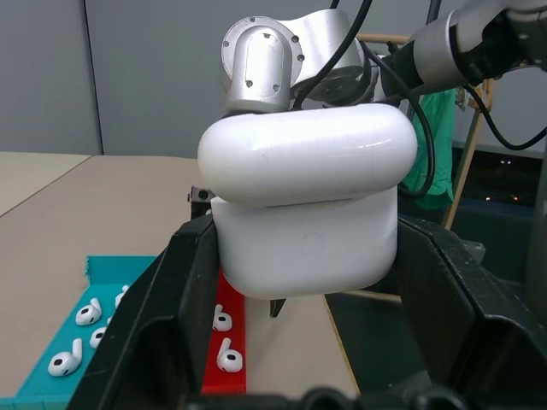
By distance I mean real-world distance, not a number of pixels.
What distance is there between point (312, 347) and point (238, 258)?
186mm

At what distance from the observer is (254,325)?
0.875 ft

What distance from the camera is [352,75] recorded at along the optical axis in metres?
0.276

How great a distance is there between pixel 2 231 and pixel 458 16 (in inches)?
20.36

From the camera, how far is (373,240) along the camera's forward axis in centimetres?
8.8

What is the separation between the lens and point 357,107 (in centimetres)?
8.0

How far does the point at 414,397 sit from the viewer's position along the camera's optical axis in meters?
0.050

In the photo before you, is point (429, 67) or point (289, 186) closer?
point (289, 186)

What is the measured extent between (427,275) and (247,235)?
4.4cm

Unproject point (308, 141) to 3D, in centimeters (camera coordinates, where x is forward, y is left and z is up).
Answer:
(7.5, -0.8, 1.5)

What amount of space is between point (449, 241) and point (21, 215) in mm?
509

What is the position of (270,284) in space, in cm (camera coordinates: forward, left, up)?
(9.0, 0.1, -2.1)

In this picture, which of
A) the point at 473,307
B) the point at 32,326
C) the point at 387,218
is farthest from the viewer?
the point at 32,326

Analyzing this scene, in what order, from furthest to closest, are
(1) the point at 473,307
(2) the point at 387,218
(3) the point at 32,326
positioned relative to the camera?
(3) the point at 32,326 → (2) the point at 387,218 → (1) the point at 473,307

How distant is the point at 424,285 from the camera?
0.249 ft

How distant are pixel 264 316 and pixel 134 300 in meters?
0.225

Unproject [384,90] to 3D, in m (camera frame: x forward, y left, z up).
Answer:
(0.324, -0.108, 0.113)

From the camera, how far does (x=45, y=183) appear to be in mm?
547

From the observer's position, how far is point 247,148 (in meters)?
0.074

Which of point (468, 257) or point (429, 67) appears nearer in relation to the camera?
point (468, 257)

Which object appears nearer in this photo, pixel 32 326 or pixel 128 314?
pixel 128 314

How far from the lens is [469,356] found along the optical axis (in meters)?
0.062

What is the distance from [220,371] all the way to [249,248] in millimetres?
175
